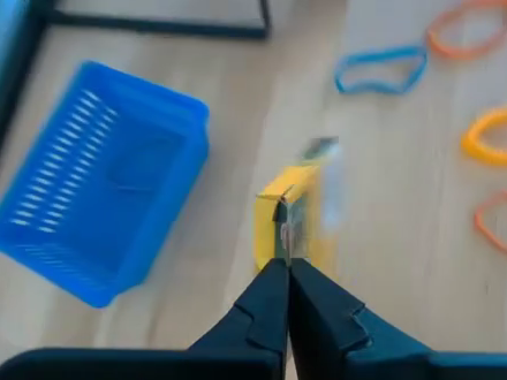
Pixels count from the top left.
**Relative to the blue tray @ (86,213), which way is the small yellow box @ (299,200) in the photo: right or left?**
right

**Along the camera's depth axis, is the blue tray @ (86,213) farther or closer than the small yellow box @ (299,200)?**
farther

**Suppose the fingers open to 25cm. Is the blue tray @ (86,213) narrow enough to slip between them? Write 1 for yes and 0 for no.**
1

